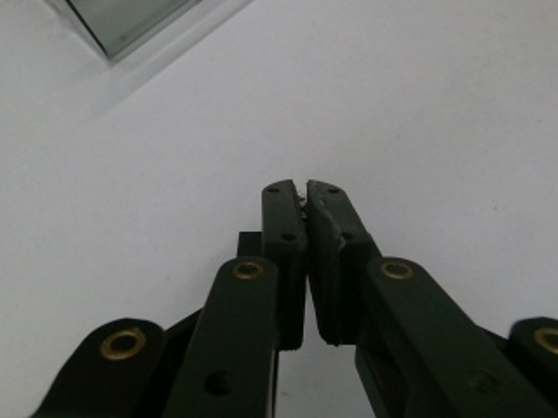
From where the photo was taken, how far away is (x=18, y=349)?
14.3cm

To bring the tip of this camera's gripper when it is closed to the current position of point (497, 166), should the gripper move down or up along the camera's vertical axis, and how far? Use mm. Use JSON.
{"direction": "up", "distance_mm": 18}

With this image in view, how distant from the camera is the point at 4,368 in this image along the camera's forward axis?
0.141 meters

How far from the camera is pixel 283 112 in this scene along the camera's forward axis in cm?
16.8

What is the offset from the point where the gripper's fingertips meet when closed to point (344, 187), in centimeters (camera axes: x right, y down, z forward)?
(1.7, -1.1, 3.8)

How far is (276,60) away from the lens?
18.1 cm

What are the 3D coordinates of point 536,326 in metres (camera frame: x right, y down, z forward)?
(0.042, 0.019, 0.062)

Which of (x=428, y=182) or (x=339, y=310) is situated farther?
(x=428, y=182)

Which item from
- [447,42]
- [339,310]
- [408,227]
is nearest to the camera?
[339,310]

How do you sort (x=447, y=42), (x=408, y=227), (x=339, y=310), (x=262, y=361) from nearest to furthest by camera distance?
1. (x=262, y=361)
2. (x=339, y=310)
3. (x=408, y=227)
4. (x=447, y=42)

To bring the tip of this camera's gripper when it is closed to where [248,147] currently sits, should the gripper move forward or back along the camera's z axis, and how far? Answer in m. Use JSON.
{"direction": "forward", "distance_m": 0.052}

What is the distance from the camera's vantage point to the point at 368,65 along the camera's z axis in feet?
0.563

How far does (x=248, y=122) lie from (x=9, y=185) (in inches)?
4.61

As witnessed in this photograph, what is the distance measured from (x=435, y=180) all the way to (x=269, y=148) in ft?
0.221

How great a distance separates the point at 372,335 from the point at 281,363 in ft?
0.198

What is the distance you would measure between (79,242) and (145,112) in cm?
6.8

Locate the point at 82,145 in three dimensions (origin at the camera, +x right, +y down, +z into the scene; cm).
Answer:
(-9.4, -3.0, 17.8)

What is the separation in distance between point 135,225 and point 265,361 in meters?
0.119

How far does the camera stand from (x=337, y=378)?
0.123 metres

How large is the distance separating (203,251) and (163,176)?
0.134ft

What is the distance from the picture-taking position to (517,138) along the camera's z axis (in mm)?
146

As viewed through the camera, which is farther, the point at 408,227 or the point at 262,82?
the point at 262,82

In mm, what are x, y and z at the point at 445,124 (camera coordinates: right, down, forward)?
(67, -34, 154)

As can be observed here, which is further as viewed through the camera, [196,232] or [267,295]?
[196,232]

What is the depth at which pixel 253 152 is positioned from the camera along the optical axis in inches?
6.38

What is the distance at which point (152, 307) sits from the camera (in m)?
0.141

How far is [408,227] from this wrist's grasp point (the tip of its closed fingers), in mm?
48
